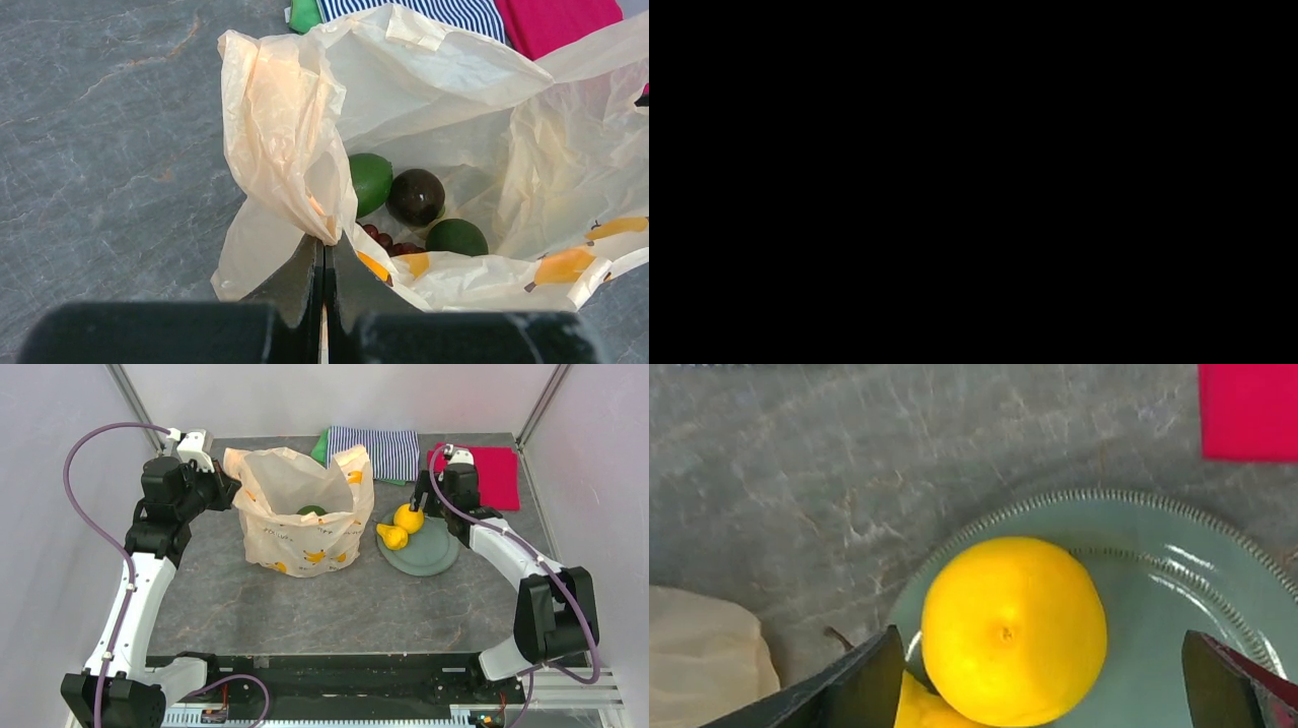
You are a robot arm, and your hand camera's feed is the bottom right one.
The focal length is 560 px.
To bring the tool in line with the lemon at x=1013, y=632, nudge it left.
The lemon at x=1013, y=632 sits 20 centimeters from the camera.
